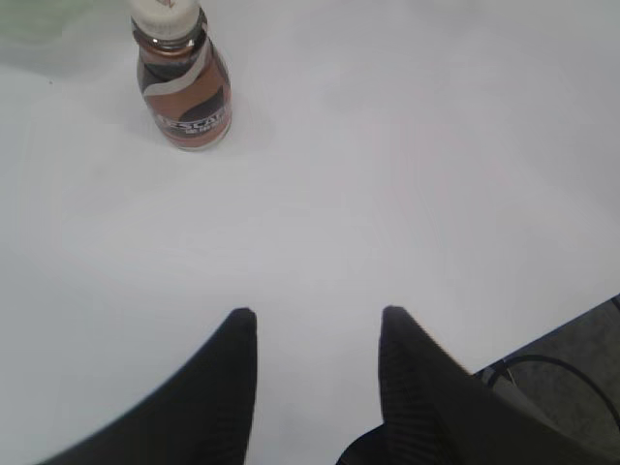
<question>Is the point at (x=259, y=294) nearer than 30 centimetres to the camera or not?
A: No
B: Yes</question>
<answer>A</answer>
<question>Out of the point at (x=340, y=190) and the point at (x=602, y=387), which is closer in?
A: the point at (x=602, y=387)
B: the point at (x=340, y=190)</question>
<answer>B</answer>
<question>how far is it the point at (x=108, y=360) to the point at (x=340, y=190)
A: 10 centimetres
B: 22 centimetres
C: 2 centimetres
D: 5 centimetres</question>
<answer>B</answer>
